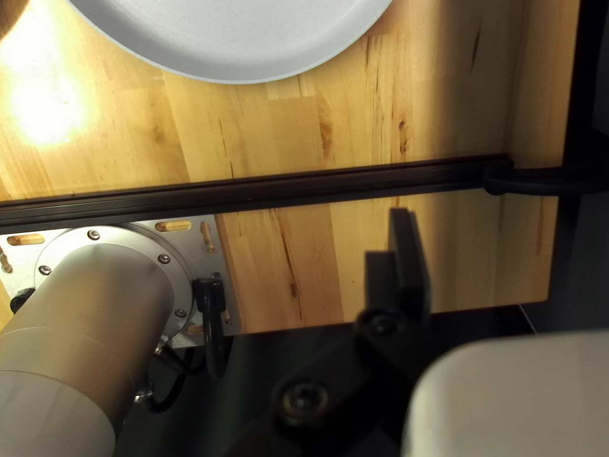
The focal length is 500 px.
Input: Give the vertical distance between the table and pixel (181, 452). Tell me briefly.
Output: Its height is 2.8 centimeters.
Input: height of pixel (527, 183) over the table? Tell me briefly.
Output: Its height is 4.7 centimeters.
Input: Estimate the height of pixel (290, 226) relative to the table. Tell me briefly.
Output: Its height is 0.0 centimeters.
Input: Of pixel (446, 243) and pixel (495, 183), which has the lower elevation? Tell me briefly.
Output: Pixel (446, 243) is lower.
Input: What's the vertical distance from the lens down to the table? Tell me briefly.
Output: The camera is at 37.1 centimeters.
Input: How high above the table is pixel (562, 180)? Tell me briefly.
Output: Its height is 5.2 centimeters.
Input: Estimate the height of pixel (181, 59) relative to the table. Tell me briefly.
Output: It's 1.7 centimeters up.
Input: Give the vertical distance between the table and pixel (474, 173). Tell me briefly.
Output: Its height is 1.6 centimeters.
